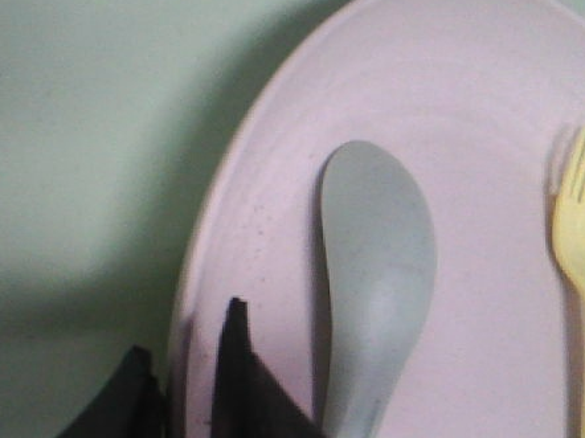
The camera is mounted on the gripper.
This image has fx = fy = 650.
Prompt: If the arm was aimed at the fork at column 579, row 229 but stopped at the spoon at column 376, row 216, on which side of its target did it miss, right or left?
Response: left

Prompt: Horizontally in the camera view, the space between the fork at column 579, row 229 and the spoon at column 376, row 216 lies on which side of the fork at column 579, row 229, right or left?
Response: left

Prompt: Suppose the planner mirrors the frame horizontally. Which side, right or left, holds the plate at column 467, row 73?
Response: left

